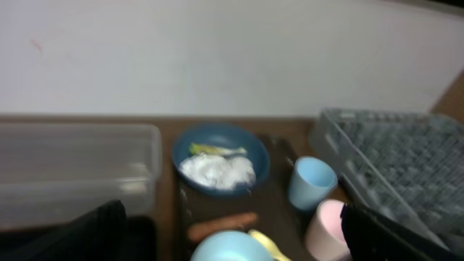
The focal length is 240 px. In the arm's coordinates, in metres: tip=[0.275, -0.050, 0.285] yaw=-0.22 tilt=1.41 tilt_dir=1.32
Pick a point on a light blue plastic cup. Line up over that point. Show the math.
Light blue plastic cup: pixel (312, 191)
Going straight down, the gripper lands: below the picture
Gap right in the picture ≈ 0.188 m
Gap up in the picture ≈ 0.224 m
Picture right, in the arm's axes = (cos(yaw), sin(yaw)) = (cos(-0.22), sin(-0.22)) = (0.976, -0.218)
Picture up, in the arm's axes = (-sin(yaw), cos(yaw)) = (0.218, 0.976)
Move = gap right × picture right + gap up × picture up = 0.188 × (0.976, -0.218) + 0.224 × (0.218, 0.976) = (0.232, 0.178) m
New position = tip + move = (0.275, -0.050) + (0.232, 0.178) = (0.507, 0.128) m
Length of the move = √(0.232² + 0.178²) = 0.292 m
Lined up to begin with (within 0.02 m)? 0.292 ≥ 0.02, so no
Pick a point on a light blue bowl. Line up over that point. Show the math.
Light blue bowl: pixel (229, 246)
Going straight down, the gripper lands: below the picture
Gap right in the picture ≈ 0.044 m
Gap up in the picture ≈ 0.125 m
Picture right, in the arm's axes = (cos(yaw), sin(yaw)) = (cos(-0.22), sin(-0.22)) = (0.976, -0.218)
Picture up, in the arm's axes = (-sin(yaw), cos(yaw)) = (0.218, 0.976)
Move = gap right × picture right + gap up × picture up = 0.044 × (0.976, -0.218) + 0.125 × (0.218, 0.976) = (0.070, 0.112) m
New position = tip + move = (0.275, -0.050) + (0.070, 0.112) = (0.345, 0.062) m
Length of the move = √(0.070² + 0.112²) = 0.132 m
Lined up to begin with (within 0.02 m)? 0.132 ≥ 0.02, so no
